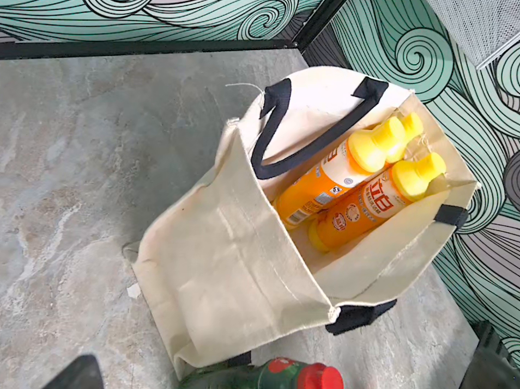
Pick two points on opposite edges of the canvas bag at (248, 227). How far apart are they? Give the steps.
Real size ~ 41.0 cm
Edges: (137, 276), (448, 140)
Apparent size = sqrt((448 - 137)**2 + (276 - 140)**2) = 339 px
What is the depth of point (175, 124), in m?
0.554
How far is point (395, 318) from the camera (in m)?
0.627
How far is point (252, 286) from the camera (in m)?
0.280
